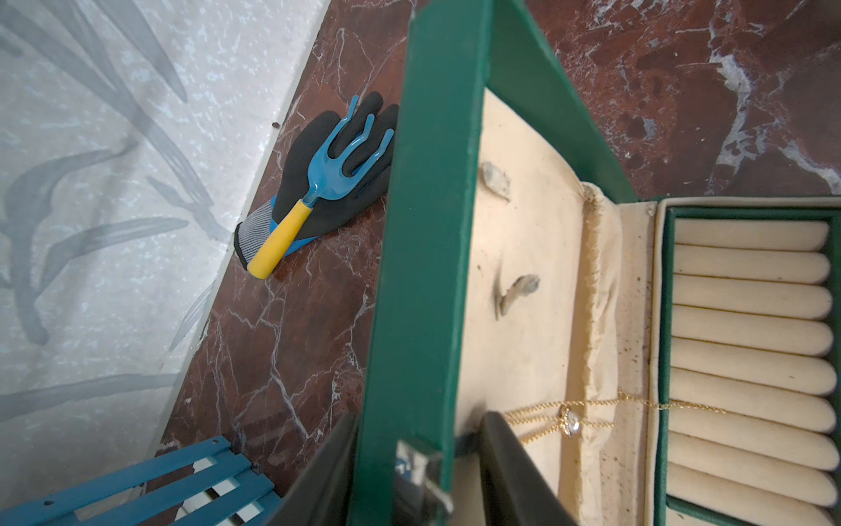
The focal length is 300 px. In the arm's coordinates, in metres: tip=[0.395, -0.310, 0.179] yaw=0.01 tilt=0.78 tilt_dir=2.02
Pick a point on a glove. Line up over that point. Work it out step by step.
Glove: at (331, 214)
Going straight down, the gripper lands at: (419, 428)
Error right in the picture ≈ -0.165 m
Error up in the picture ≈ 0.146 m
Picture right, in the arm's axes = (cos(yaw), sin(yaw)) = (cos(0.01), sin(0.01)) = (1.000, 0.010)
Picture up, in the arm's axes = (-sin(yaw), cos(yaw)) = (-0.010, 1.000)
Move = error right · picture right + error up · picture up = -0.165 · (1.000, 0.010) + 0.146 · (-0.010, 1.000) = (-0.166, 0.144) m
Goal = tip + move = (0.395, -0.310) + (-0.166, 0.144) = (0.229, -0.166) m
Distance to move = √((-0.166)² + 0.144²) = 0.220 m
Lined up before the move (within 0.02 m)? 0.220 ≥ 0.02, so no
